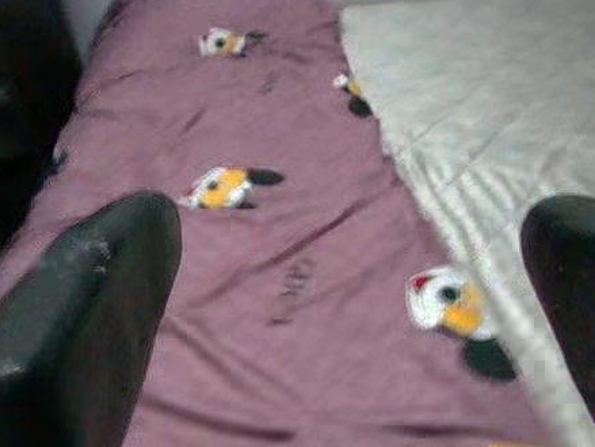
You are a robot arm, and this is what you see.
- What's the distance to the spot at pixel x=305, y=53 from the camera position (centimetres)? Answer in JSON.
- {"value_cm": 98.6}
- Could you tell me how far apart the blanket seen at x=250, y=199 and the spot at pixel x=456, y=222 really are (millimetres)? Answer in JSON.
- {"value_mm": 247}
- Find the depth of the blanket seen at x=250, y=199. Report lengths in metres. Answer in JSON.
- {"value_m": 0.670}
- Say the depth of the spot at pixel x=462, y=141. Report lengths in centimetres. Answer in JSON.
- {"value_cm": 77.5}
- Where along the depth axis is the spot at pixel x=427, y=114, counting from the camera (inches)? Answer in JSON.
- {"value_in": 33.4}
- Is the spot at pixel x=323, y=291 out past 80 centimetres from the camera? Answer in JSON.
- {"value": false}
